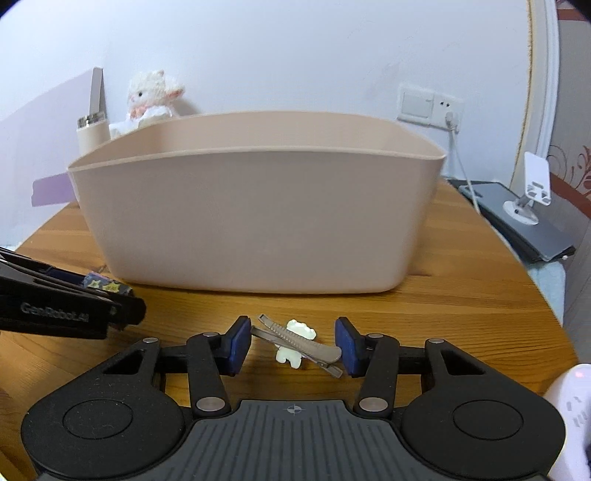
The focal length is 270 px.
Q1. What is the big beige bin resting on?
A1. A wooden table

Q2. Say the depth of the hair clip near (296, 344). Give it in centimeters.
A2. 13.3

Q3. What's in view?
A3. A beige bin, a small clip with a white shape, a wooden table, black grippers, a plush toy, a white stand, a dark flat device and a wall socket.

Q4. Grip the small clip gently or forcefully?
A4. Gently

